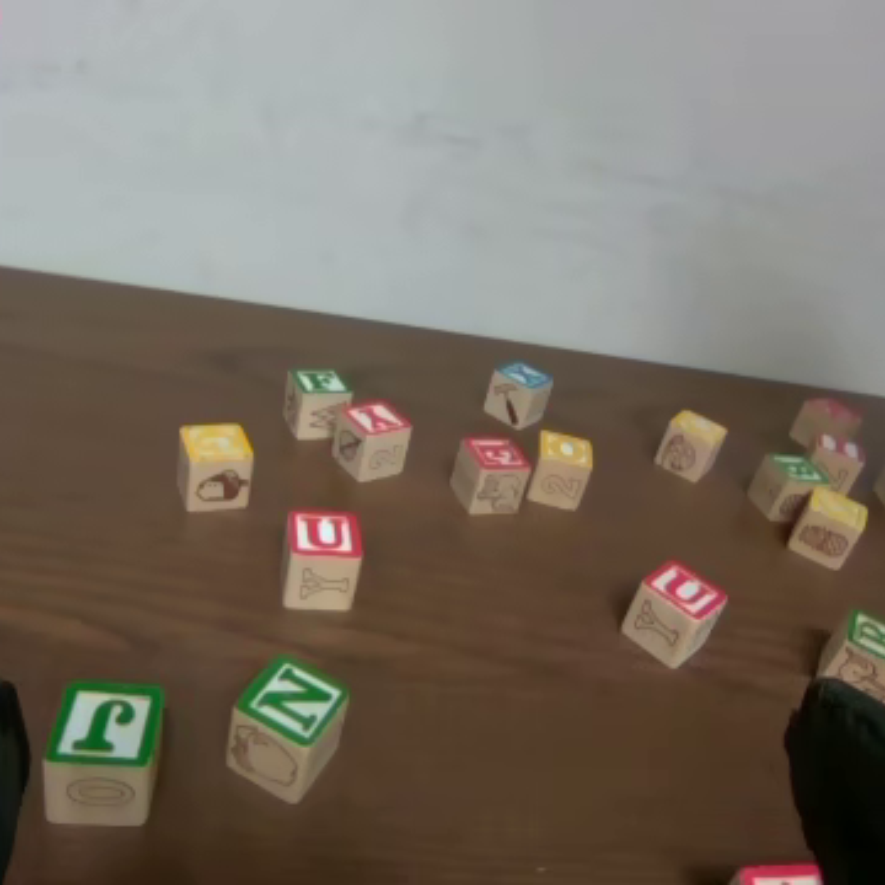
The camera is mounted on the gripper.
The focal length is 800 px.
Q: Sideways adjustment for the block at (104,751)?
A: That's 87 mm to the left.
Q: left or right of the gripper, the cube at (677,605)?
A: Right for the cube at (677,605).
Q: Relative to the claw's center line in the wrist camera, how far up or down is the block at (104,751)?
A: Shift 112 mm down to line up.
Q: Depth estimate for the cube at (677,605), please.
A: It's about 344 mm away.
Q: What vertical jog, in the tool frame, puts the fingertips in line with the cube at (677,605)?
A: Go 142 mm down.
